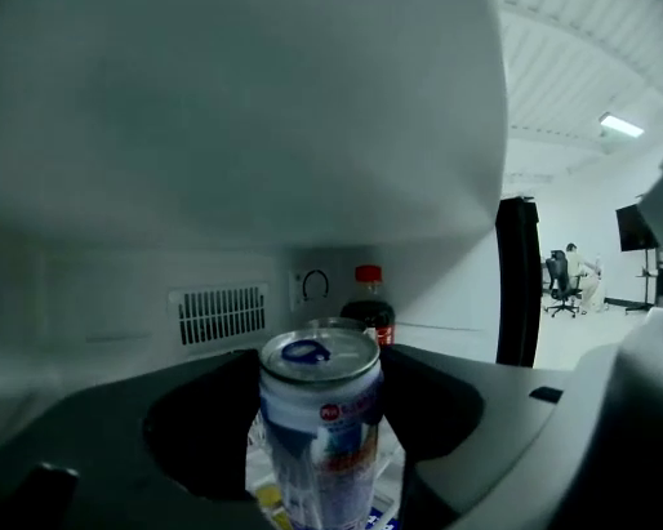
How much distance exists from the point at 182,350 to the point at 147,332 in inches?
1.38

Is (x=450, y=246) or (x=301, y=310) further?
(x=301, y=310)

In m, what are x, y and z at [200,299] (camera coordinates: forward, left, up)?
(0.155, 0.119, -0.034)

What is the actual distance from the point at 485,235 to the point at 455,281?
0.190 ft

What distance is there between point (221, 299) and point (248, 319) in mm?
36

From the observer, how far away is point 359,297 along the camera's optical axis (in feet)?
0.711

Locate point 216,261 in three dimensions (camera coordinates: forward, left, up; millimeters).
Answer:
(164, 108, 3)

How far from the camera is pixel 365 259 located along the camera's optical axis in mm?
250

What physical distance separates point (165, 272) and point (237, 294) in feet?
0.234

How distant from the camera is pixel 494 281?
17.3 cm

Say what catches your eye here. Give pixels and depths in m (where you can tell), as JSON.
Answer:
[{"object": "cola bottle", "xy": [365, 303], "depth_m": 0.209}, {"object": "can", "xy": [321, 439]}]

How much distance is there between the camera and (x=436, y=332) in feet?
0.683

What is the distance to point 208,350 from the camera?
0.157 metres

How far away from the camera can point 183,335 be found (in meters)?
0.142

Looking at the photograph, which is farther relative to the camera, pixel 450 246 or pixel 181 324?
pixel 450 246

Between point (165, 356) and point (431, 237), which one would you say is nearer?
point (165, 356)

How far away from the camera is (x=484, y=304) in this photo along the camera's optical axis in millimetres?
180

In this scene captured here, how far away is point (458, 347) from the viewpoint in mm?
195
